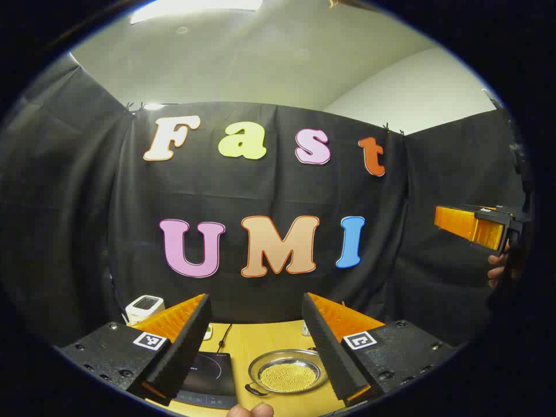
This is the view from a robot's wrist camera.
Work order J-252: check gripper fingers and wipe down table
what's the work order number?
The work order number is J-252.

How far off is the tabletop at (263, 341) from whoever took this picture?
approx. 572 mm

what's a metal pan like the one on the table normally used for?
It's normally used for cooking food.

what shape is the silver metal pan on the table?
The silver pan is round.

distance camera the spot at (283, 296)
approx. 755 mm

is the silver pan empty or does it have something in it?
Has small yellowish pieces in it

